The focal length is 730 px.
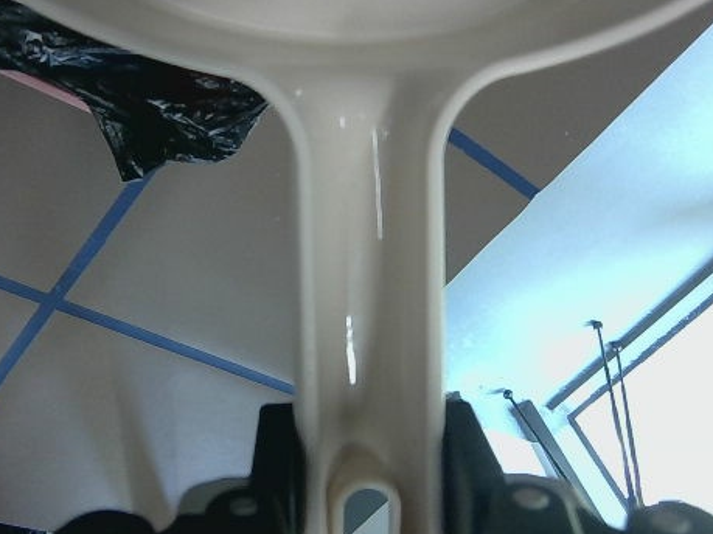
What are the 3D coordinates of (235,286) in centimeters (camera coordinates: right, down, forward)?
(-8.3, 1.3, 49.4)

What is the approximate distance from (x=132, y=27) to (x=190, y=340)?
1.265 ft

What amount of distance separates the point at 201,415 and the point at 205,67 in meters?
0.458

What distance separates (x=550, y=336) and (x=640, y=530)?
1848 mm

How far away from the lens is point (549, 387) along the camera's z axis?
202.6 centimetres

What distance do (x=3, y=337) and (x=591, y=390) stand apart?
1.820 meters

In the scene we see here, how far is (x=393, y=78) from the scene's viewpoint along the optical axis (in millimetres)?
148

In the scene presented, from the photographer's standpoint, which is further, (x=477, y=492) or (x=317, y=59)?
(x=317, y=59)

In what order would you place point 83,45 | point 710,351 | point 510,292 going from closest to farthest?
1. point 83,45
2. point 510,292
3. point 710,351

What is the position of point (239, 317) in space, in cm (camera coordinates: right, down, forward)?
(-8.3, 3.6, 51.2)

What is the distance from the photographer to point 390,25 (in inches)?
7.58

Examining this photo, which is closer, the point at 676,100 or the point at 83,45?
the point at 83,45

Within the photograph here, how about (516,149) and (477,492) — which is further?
(516,149)

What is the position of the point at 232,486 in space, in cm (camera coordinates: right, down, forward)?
(-2.0, 3.6, 11.7)

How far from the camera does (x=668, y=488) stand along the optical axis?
77.19 inches

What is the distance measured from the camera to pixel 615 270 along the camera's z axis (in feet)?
5.916

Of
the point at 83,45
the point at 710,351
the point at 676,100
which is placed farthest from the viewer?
the point at 710,351

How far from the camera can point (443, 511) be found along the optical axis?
14.6cm

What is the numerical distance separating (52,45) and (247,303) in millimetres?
265

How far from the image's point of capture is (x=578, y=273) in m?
1.776

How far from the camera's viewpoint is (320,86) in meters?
0.146

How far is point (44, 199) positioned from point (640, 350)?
189.4cm

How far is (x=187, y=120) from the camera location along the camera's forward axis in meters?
0.300
